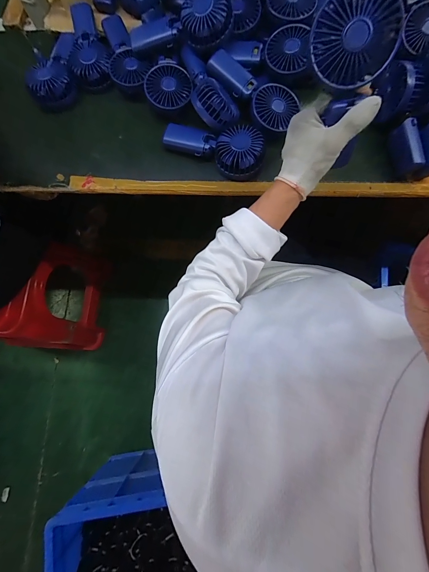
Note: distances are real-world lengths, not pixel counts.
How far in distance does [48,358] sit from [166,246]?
0.678 metres

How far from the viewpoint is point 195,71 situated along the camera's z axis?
1.402 feet

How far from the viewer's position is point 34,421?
1007mm

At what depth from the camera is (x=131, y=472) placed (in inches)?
32.57

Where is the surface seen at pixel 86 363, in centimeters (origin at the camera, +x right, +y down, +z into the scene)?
(-51.6, 30.5, 103.9)

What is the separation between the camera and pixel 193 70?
0.429 m

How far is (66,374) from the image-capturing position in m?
1.037

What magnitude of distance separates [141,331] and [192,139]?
2.795 feet

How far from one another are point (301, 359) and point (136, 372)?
3.160ft

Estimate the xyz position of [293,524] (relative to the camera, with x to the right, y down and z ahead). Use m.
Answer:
(0.034, 0.103, 0.121)

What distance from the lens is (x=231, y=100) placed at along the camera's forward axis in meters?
0.419

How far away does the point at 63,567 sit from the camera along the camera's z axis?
0.695 m

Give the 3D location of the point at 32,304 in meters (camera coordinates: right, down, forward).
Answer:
(-0.548, 0.052, 0.759)

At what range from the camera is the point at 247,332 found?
0.754ft

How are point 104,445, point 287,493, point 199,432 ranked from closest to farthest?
point 287,493 → point 199,432 → point 104,445

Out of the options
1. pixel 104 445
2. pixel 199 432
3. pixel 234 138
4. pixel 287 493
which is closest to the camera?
pixel 287 493

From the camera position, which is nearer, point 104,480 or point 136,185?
point 136,185

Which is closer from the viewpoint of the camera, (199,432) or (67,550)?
(199,432)

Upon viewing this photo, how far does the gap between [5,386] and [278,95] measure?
1351 mm

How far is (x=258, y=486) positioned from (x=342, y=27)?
386 mm

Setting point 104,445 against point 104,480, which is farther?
point 104,445

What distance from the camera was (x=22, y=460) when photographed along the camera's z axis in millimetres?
997

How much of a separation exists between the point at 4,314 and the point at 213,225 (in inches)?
32.09
